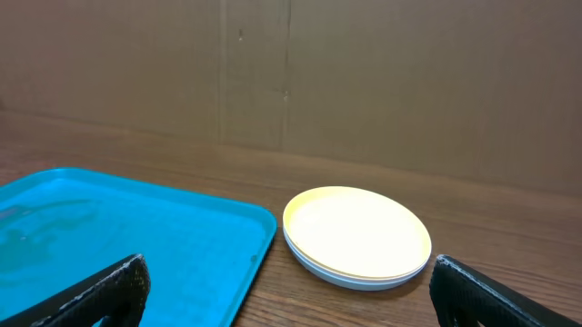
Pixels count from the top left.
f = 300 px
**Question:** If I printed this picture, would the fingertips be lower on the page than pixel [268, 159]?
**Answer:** Yes.

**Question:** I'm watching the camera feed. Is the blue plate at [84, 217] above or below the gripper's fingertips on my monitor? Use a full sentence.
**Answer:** In the photo, the blue plate at [84, 217] is above the gripper's fingertips.

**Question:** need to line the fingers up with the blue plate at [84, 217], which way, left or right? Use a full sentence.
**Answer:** Aligning the TCP with the blue plate requires a shift to the left.

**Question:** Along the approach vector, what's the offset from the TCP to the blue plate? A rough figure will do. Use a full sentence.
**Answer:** The approach depth from the fingertips to the blue plate is about 26 centimetres.

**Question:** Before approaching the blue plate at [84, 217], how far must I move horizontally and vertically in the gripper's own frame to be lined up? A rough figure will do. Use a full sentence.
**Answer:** The sideways and vertical offset from the gripper's axis to the blue plate at [84, 217] is 28 centimetres left and 17 centimetres down.

